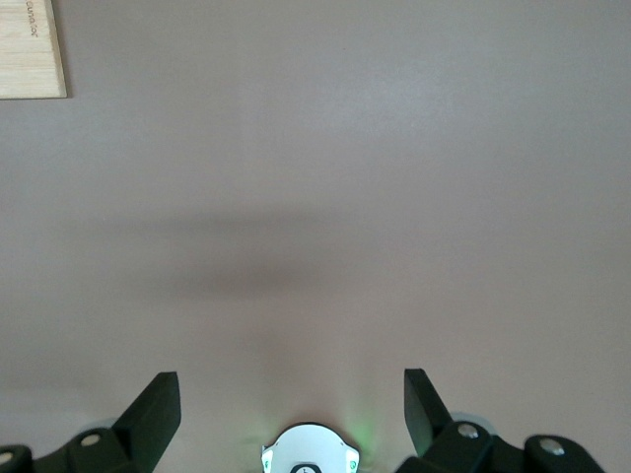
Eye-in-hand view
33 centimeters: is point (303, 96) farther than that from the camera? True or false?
true
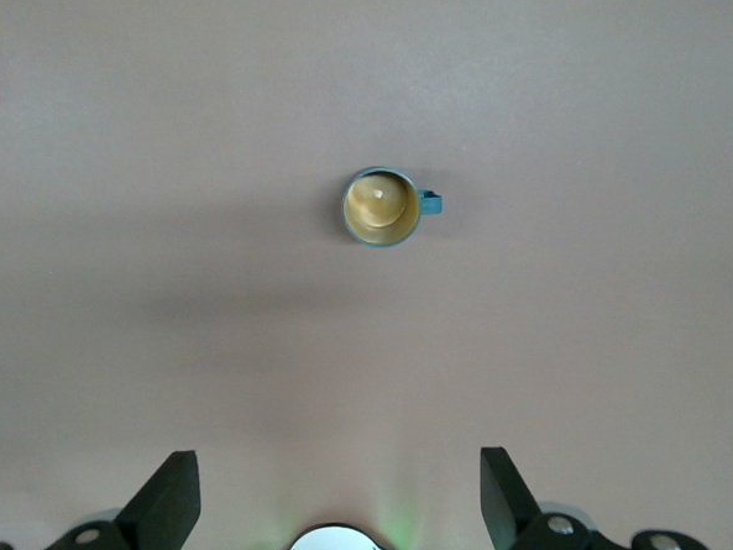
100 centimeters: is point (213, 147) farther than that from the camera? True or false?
false
